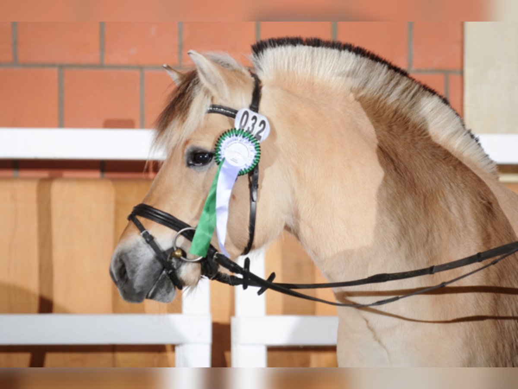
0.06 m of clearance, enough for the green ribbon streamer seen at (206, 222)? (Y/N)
Y.
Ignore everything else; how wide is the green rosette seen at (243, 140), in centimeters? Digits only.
9.6
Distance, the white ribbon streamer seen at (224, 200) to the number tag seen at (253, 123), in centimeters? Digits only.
16.9
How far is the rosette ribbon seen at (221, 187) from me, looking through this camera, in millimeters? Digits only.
1558
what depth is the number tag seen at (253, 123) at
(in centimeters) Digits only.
155.7
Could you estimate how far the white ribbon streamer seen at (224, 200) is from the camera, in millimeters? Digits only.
1559
